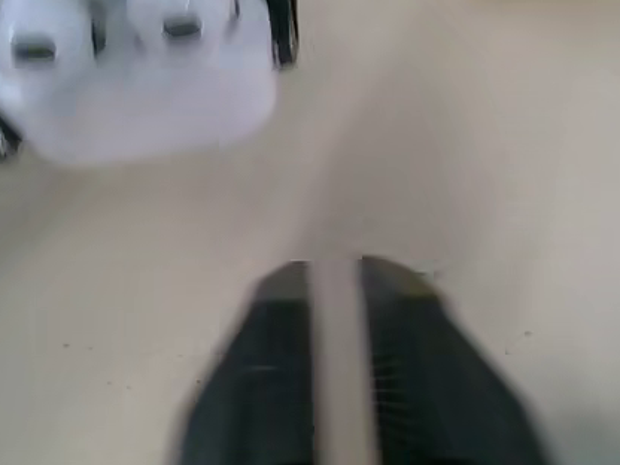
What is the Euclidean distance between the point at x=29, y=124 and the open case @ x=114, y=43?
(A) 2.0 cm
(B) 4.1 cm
(A)
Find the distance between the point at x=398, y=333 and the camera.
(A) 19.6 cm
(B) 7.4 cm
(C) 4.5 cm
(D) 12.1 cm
(B)
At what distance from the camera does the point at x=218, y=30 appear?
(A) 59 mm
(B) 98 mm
(B)
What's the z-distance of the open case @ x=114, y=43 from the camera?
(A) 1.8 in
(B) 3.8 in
(B)
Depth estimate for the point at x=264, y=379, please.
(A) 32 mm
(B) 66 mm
(B)
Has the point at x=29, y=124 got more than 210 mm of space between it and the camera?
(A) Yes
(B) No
(B)
